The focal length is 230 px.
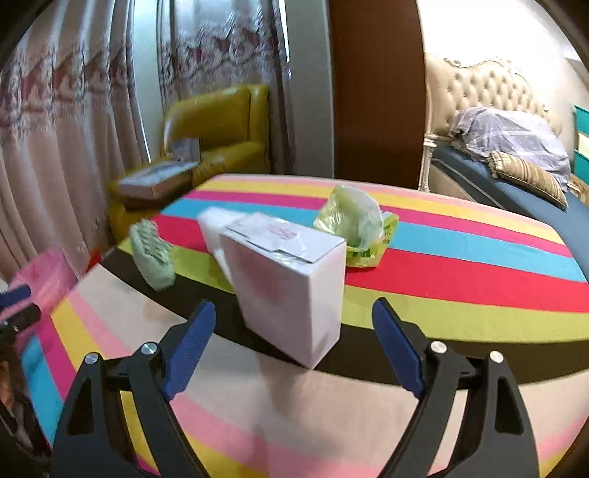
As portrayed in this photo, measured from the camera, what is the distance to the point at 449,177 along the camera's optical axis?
1.264m

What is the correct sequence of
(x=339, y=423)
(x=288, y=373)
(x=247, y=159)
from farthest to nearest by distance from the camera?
1. (x=247, y=159)
2. (x=288, y=373)
3. (x=339, y=423)

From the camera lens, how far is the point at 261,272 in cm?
11.7

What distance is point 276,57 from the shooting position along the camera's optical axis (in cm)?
121.1

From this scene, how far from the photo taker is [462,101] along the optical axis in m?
1.183

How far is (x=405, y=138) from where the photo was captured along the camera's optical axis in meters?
0.554

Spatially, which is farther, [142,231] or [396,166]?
[396,166]

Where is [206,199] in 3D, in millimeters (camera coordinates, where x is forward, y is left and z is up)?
(404, 166, 74)

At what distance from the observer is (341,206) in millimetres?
214

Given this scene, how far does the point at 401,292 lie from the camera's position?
0.624 ft

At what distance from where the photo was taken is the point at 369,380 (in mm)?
129

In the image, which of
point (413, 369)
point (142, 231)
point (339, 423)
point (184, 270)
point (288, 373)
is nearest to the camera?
point (413, 369)

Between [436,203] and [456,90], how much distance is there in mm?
1744

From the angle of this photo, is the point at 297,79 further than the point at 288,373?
Yes

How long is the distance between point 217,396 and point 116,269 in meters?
0.251

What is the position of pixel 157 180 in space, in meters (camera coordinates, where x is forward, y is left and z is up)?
(0.910, 0.647, 0.281)

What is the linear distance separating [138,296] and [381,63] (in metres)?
0.715

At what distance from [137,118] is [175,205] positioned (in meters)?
1.371

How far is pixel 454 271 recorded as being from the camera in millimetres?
201

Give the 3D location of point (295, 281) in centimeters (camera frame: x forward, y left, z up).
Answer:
(10.1, -0.1, -1.9)

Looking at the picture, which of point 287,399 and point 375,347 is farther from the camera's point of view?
point 375,347

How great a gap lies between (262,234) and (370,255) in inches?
4.62

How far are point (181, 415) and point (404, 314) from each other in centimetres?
19.5
